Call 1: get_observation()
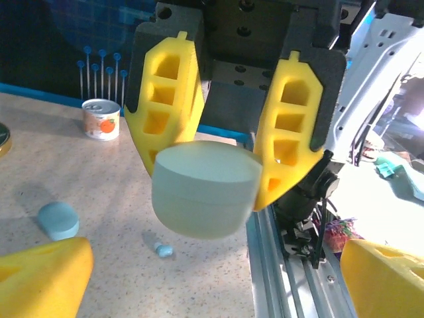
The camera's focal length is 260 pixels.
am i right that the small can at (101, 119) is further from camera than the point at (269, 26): yes
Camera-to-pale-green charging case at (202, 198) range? Maybe 8.2 centimeters.
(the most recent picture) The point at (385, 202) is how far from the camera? The depth is 59.1 centimeters.
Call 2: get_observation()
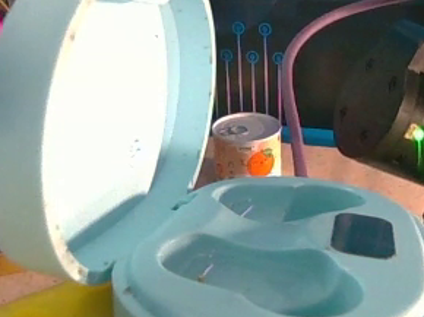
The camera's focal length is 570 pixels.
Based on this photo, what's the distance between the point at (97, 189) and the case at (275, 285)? 3.1 centimeters or so.
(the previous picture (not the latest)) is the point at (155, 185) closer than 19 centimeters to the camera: yes
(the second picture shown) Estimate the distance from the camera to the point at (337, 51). 70.7 centimeters or so.
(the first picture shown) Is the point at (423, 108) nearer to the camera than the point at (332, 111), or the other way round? Pretty sure it's the point at (332, 111).
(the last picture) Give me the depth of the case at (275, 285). About 6.8 centimeters.
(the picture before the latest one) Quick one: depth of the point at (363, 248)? It's about 8.2 centimeters away.
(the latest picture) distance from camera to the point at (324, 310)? That's 6.4 centimeters.
